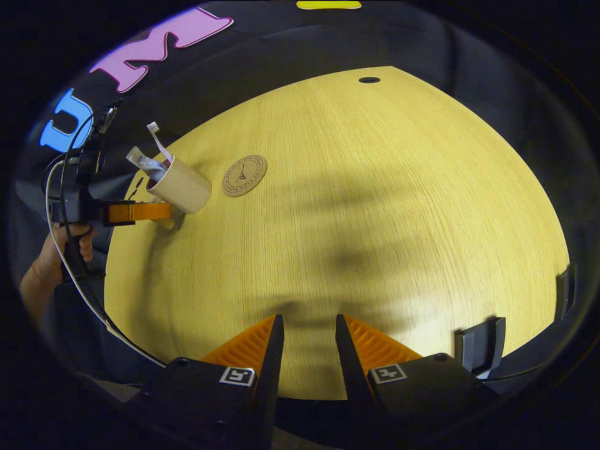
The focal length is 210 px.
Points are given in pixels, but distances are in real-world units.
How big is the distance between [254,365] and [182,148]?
0.639 m

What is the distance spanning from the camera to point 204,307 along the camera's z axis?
9.56 inches

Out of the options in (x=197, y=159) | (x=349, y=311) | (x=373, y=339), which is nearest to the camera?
(x=373, y=339)

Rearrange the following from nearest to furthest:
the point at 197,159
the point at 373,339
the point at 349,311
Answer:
the point at 373,339
the point at 349,311
the point at 197,159

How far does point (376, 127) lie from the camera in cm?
26.6

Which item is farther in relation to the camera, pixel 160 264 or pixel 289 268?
pixel 160 264

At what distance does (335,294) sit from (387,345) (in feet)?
0.339

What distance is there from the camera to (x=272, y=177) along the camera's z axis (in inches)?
11.70

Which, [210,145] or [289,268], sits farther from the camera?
[210,145]

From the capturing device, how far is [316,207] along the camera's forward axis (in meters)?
0.244

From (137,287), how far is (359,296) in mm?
477

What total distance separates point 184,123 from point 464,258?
2.467ft

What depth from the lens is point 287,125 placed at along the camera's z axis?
0.347m

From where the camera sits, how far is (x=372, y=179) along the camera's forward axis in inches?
9.07

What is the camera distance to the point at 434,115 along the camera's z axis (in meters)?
0.234

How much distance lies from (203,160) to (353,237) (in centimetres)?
39.0

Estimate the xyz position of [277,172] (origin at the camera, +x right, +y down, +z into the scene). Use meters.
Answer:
(-0.035, -0.091, 0.297)

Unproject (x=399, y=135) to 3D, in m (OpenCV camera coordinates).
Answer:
(0.146, -0.151, 0.244)

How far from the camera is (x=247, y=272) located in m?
0.241

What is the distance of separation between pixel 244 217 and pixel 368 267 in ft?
0.606

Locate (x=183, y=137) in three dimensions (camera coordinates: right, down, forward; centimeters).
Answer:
(-39.3, -33.8, 53.8)

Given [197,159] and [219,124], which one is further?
[219,124]

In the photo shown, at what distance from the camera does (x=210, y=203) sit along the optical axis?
32.9 centimetres
